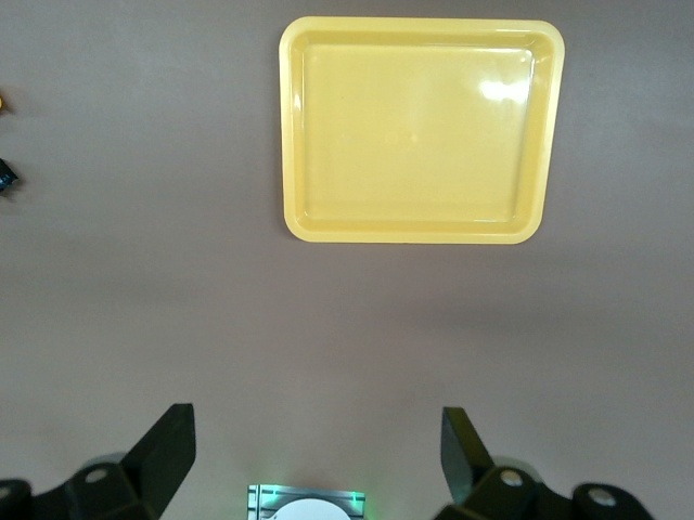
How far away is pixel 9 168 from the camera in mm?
543

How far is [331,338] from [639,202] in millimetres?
465

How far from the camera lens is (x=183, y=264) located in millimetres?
585

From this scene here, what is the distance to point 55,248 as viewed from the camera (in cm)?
57.8

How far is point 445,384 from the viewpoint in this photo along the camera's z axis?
2.098 feet

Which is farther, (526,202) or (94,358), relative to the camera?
(94,358)

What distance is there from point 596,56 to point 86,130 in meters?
0.649

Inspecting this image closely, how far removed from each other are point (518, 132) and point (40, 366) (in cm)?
76.5

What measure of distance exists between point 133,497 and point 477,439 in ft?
0.305

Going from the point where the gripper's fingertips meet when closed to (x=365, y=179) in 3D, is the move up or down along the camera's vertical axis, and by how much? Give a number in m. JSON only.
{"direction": "up", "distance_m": 0.169}

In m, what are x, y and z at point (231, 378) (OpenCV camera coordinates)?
(-0.180, 0.178, 0.636)

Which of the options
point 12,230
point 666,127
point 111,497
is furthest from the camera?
point 12,230

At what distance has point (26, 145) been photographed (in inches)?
21.23

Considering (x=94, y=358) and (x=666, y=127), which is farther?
(x=94, y=358)

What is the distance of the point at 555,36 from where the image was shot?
1.590ft

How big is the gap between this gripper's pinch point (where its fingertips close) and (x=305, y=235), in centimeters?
40.1

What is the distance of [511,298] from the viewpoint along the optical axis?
60.1 centimetres

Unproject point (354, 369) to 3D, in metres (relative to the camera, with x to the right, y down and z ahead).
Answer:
(0.006, 0.163, 0.633)

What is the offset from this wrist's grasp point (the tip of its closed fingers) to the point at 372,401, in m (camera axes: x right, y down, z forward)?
(0.046, 0.156, 0.484)

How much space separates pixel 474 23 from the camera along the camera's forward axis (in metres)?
0.484

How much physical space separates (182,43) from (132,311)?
14.52 inches

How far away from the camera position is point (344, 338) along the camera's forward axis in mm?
617

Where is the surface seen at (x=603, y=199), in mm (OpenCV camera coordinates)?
(342, -84, 562)

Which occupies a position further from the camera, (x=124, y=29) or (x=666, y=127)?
(x=666, y=127)

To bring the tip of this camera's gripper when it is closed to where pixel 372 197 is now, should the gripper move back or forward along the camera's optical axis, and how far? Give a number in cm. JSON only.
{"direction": "forward", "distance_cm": 39.7}

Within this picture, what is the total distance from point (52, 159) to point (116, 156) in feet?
0.280

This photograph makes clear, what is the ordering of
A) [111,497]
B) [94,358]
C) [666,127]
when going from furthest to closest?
[94,358]
[666,127]
[111,497]
